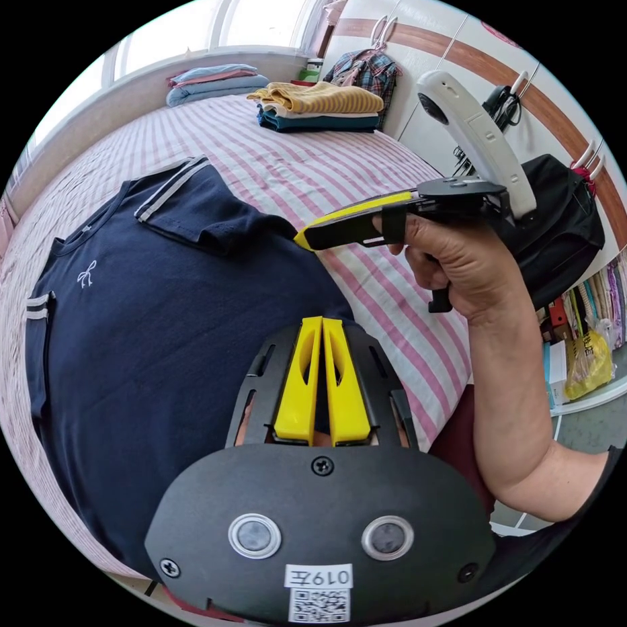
(1) Depth to the point at 150,343, please. Tell me briefly.
Solution: Depth: 21.1 centimetres.
(2) i need the depth for the point at 356,290
Tell me briefly.
Solution: Maybe 31.3 centimetres.
(3) From this vantage point, how far off is the point at 354,184? Tell me briefly.
Solution: Its depth is about 42.5 centimetres.
(4) What's the distance to the point at 225,462 from the camera position? Tell me briefly.
Solution: 4.6 centimetres or so.
(5) At what distance from the camera does the point at 398,187 appear? Tell me briefly.
Solution: Around 46.4 centimetres.
(6) Measure how far the point at 398,187 and the point at 354,184 are from each other. Tell me briefly.
Solution: ~16.0 centimetres
(7) Roughly how much farther back than the point at 273,234 is the point at 314,208? Tell me briefly.
Solution: 7.4 centimetres behind.
